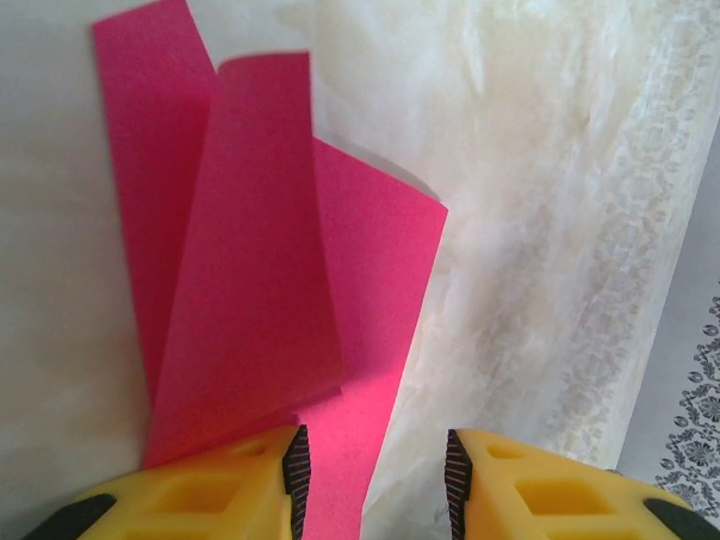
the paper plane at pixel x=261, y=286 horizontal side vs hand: Left
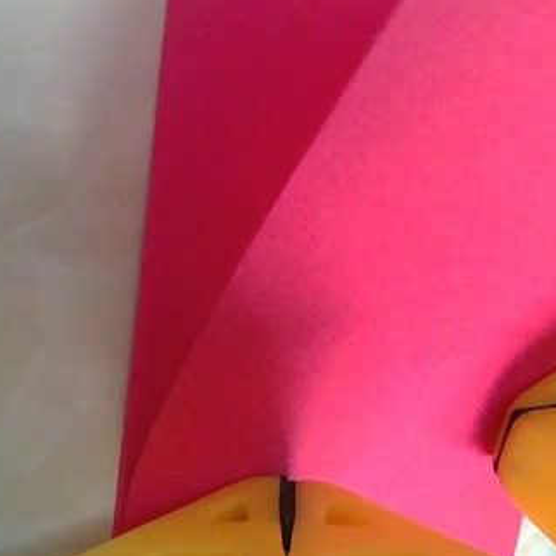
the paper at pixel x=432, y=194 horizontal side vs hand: Right
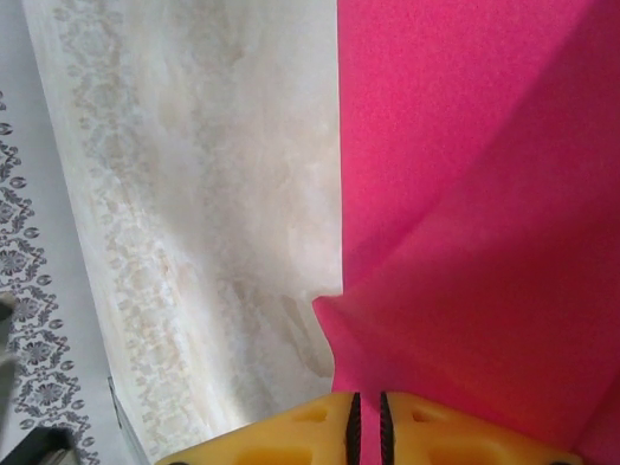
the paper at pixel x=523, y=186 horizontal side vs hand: Right
